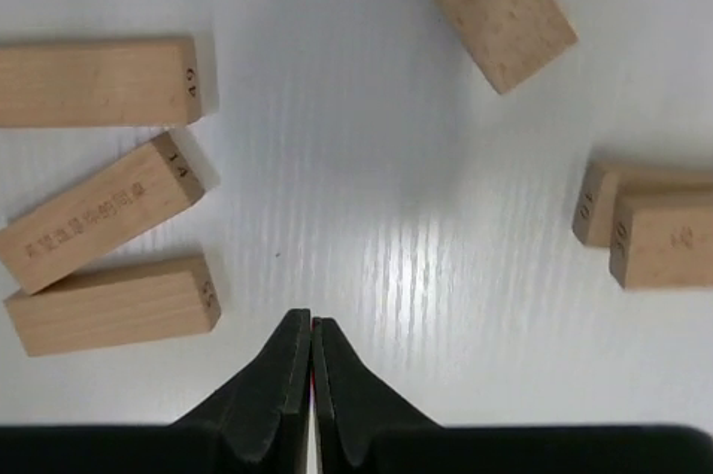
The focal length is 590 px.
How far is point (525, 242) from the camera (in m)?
0.194
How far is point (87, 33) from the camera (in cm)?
18.4
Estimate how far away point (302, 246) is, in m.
0.204
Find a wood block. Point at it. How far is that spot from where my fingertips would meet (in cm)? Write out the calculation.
Where the fingertips would meet: at (305, 333), depth ~ 14.9 cm
Wood block: at (121, 84), depth ~ 17.7 cm
Ahead = object depth - fingertip depth = 17.7 - 14.9 = 2.8 cm
Right of the fingertips ~ -5.6 cm
Down from the fingertips ~ -7.1 cm
Straight-line distance = sqrt(ahead**2 + right**2 + down**2) = sqrt(2.8**2 + (-5.6)**2 + (-7.1)**2) = 9.5 cm
